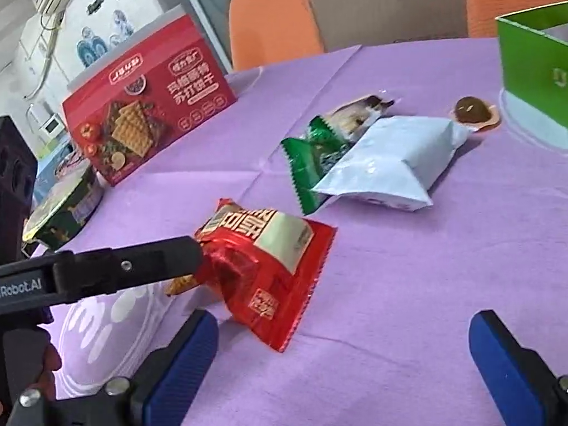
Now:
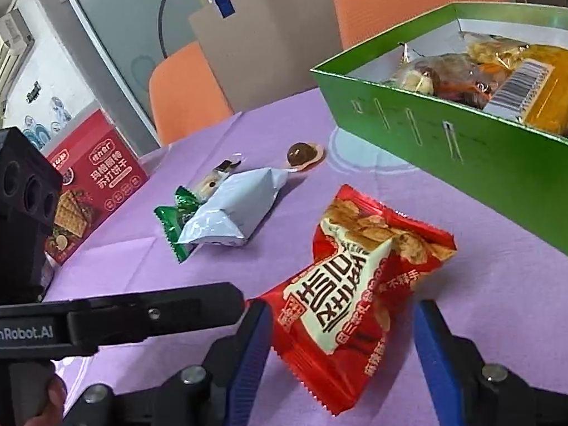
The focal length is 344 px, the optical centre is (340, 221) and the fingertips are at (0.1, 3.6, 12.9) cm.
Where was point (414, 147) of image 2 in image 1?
out of view
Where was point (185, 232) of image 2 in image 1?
[330, 178]
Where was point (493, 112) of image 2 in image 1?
out of view
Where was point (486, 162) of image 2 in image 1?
out of view
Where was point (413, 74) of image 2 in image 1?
out of view
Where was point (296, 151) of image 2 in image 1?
[468, 106]
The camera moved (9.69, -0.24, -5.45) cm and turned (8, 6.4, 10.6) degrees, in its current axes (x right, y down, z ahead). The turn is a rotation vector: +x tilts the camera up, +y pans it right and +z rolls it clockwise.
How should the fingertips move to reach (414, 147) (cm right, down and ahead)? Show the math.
In image 1: out of view, so can't triangulate
Depth ≈ 23.1 cm
Right of the camera ≈ 5.1 cm
Down from the camera ≈ -5.2 cm
Offset = (right, down, depth) − fingertips = (5.1, -5.2, 23.1) − (0.1, 3.6, 12.9) = (5.0, -8.8, 10.2) cm
Is that point where the fingertips would close? no
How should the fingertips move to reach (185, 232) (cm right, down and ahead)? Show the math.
In image 1: (330, 178)
Lens distortion: too large to triangulate
Depth ≈ 26.3 cm
Right of the camera ≈ -12.8 cm
Down from the camera ≈ 0.9 cm
Offset = (right, down, depth) − fingertips = (-12.8, 0.9, 26.3) − (0.1, 3.6, 12.9) = (-12.9, -2.7, 13.4) cm
Is that point where the fingertips would close? no
